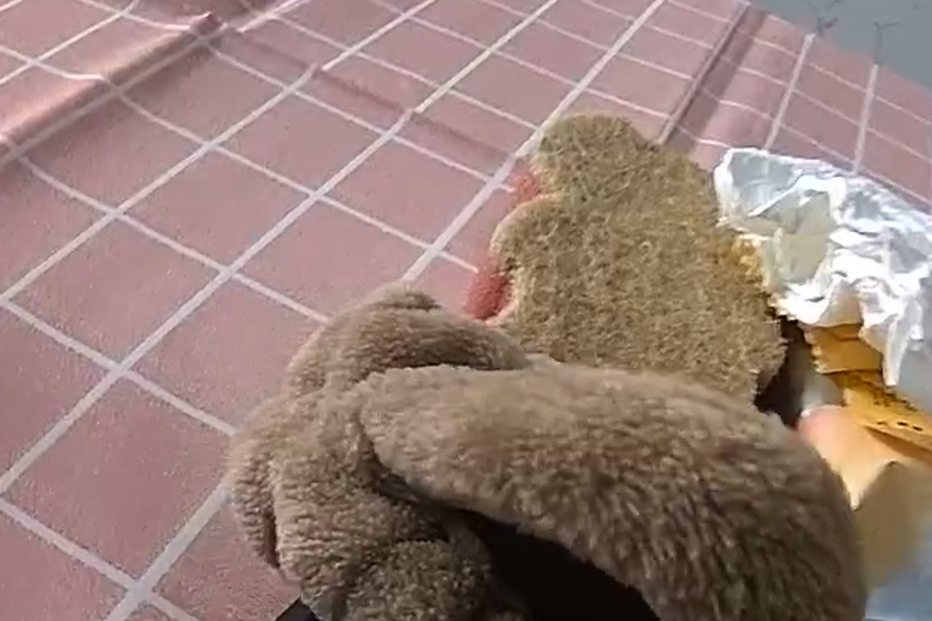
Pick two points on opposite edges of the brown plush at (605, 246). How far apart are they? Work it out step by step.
True size ~ 7.1 cm
Edges: (512, 209), (774, 314)
Apparent size = sqrt((774 - 512)**2 + (314 - 209)**2) = 282 px
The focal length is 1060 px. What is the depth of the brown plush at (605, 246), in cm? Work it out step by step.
Distance = focal length * true size / apparent size = 1060 * 7.1 / 282 = 26.7 cm
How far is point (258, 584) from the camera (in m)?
0.201
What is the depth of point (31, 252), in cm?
24.6
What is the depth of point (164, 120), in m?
0.306
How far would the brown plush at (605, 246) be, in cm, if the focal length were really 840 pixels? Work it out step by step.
Distance = focal length * true size / apparent size = 840 * 7.1 / 282 = 21.1 cm
